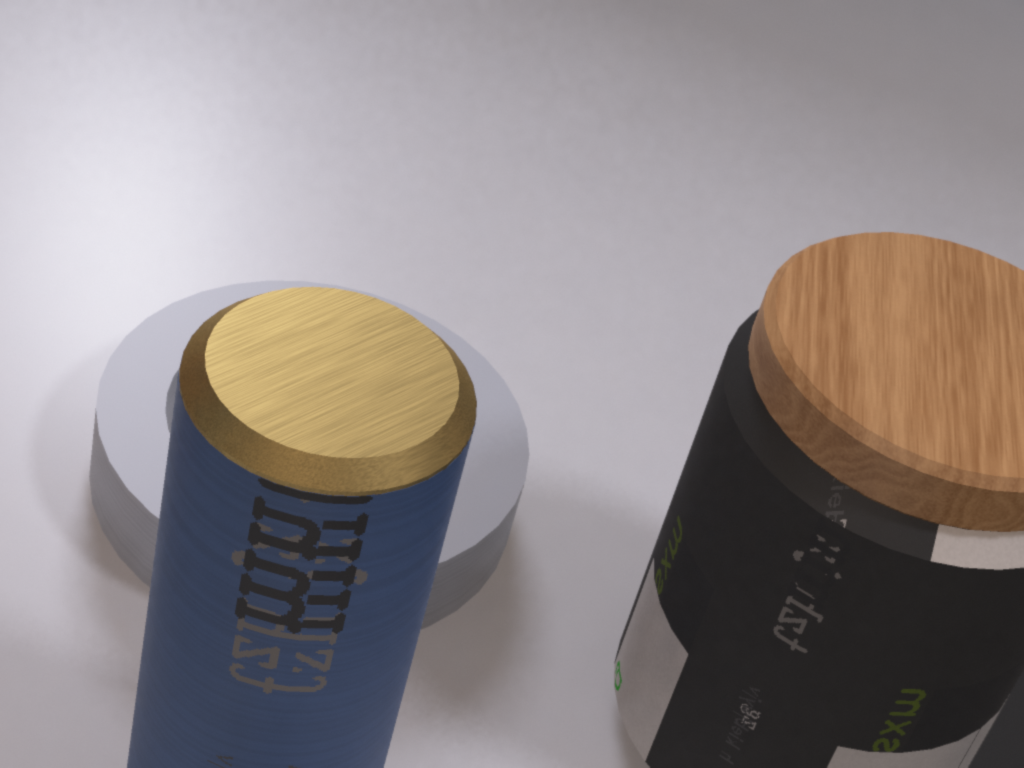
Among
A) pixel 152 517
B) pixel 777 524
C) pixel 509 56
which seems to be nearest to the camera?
pixel 777 524

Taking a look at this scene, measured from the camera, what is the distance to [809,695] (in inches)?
16.48

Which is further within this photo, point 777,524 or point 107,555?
point 107,555

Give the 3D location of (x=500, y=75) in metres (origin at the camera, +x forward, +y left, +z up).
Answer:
(0.685, 0.004, 0.107)

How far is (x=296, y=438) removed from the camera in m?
0.332

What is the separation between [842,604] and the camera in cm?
40.1

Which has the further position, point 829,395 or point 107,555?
point 107,555

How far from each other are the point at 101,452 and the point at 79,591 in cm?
3.4

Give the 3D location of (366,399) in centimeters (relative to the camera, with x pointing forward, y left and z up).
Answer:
(34.3, 2.5, -0.3)

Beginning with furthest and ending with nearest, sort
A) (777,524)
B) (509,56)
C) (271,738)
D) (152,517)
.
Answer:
(509,56), (152,517), (777,524), (271,738)

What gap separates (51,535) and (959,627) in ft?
0.722

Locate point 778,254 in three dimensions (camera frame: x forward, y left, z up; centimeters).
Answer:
(63.9, -8.6, 4.2)

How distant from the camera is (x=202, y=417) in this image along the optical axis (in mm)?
335

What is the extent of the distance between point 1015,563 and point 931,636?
0.94 inches

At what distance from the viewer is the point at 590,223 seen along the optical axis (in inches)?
24.79

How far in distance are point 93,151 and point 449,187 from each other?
111mm

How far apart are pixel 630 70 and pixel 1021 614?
34.5 centimetres

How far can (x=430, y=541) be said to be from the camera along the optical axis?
0.355 metres

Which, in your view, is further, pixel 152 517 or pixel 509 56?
pixel 509 56

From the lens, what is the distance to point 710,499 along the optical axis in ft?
1.379

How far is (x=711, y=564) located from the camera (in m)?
0.423

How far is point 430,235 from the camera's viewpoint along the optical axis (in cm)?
60.7

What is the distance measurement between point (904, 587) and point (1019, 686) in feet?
4.453
